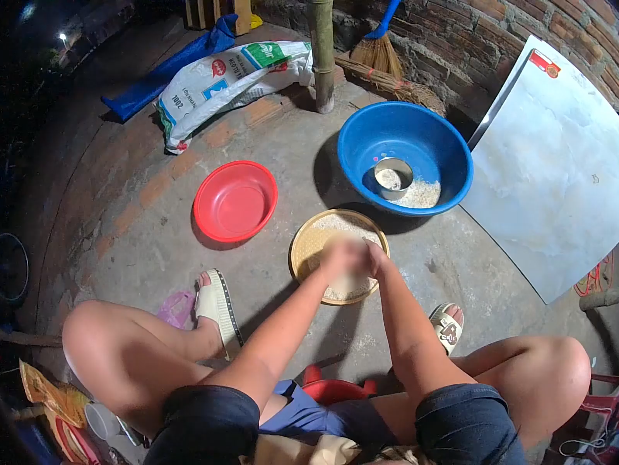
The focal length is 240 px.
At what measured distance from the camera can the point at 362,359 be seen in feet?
1.862

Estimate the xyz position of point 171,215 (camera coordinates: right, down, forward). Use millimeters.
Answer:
(-483, -58, 732)

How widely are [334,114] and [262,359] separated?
2.816 ft

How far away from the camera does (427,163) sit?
0.723 metres

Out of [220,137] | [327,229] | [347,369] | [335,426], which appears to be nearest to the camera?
[335,426]

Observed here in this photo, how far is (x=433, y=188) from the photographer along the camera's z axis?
68.9cm

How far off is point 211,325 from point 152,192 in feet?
1.799

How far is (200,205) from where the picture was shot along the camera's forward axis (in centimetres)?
68.0

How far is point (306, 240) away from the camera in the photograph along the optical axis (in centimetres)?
68.2

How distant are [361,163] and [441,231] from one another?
34.2 centimetres

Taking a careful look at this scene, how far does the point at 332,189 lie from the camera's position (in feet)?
2.452

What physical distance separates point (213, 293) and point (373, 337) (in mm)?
437

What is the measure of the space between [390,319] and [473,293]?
0.400m

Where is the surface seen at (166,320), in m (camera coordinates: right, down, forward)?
(-0.455, 0.276, 0.619)

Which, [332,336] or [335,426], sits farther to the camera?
[332,336]

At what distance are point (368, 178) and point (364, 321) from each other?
1.423ft

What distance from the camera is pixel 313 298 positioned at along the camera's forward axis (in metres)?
0.431

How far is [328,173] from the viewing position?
30.28 inches

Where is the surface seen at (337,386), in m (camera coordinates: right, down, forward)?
(0.054, 0.326, 0.429)

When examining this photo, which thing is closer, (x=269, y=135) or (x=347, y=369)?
(x=347, y=369)

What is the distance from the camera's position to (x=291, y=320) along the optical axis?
1.267 ft

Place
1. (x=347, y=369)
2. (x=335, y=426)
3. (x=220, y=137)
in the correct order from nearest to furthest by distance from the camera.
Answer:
1. (x=335, y=426)
2. (x=347, y=369)
3. (x=220, y=137)
